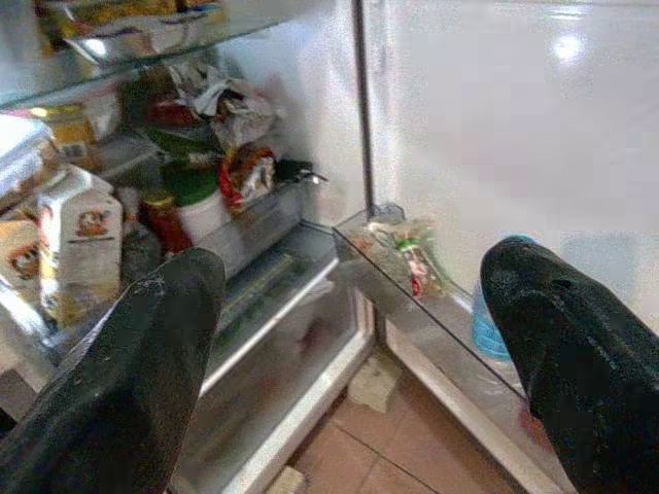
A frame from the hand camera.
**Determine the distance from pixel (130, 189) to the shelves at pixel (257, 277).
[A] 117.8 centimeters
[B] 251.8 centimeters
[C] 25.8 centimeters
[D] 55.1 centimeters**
C

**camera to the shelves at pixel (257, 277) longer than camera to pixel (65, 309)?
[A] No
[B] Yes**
B

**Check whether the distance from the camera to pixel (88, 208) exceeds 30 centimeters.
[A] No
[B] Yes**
B

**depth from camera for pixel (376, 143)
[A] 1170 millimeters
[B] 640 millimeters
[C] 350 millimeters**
B

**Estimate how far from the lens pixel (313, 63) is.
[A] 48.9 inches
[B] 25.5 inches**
B

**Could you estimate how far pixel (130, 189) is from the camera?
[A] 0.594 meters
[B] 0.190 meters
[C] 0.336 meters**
A

